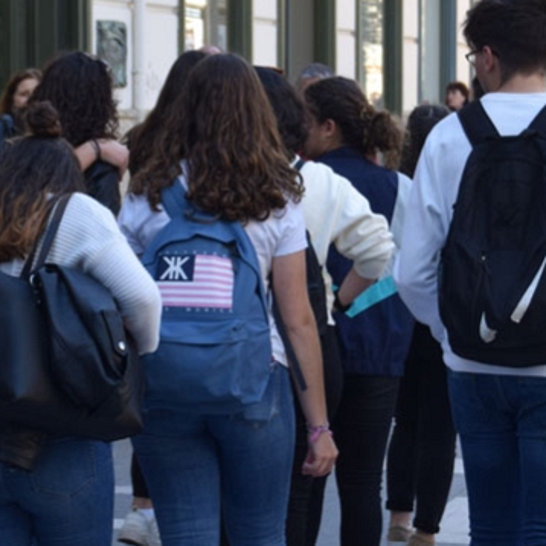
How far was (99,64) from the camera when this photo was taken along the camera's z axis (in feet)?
32.4

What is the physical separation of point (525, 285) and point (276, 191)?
25.7 inches

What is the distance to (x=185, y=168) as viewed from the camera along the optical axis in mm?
7208

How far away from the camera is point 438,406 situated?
10397 millimetres

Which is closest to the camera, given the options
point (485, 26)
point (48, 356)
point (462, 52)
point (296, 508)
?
point (48, 356)

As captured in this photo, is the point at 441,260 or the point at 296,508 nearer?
the point at 441,260

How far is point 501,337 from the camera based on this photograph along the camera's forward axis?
6969mm

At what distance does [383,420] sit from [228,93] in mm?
2203

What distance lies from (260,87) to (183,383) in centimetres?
85

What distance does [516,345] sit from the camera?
22.8 ft

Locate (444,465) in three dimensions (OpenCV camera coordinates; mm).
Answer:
(606, 681, 10419)

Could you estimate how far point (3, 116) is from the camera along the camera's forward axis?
11.2m

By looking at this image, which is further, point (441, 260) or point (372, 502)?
point (372, 502)

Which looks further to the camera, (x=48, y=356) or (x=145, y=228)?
(x=145, y=228)

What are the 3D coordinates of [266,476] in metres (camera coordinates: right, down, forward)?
(-0.02, 0.50, 7.18)

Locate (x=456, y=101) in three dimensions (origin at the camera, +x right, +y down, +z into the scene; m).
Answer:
(1.73, -1.61, 27.71)

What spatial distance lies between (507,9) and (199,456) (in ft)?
4.35

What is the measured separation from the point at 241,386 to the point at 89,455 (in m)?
0.62

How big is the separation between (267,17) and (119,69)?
4.57 metres

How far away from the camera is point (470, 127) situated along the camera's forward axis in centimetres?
716

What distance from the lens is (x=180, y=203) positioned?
23.4ft

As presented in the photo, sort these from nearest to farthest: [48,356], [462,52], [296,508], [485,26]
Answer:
[48,356], [485,26], [296,508], [462,52]

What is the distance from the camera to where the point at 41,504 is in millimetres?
6309
